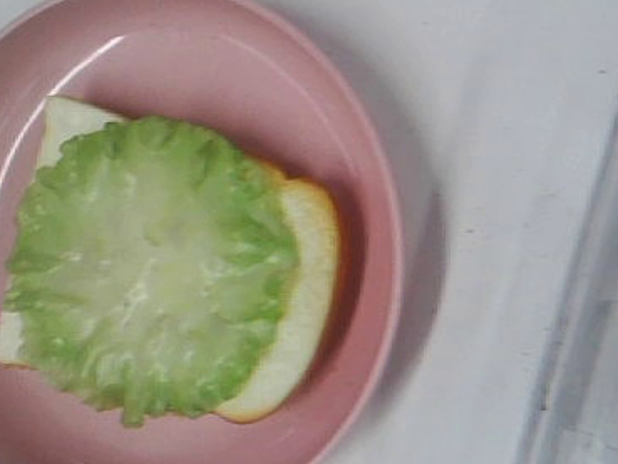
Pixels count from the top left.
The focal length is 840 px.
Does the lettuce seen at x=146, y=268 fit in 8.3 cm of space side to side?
no
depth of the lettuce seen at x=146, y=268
around 318 mm
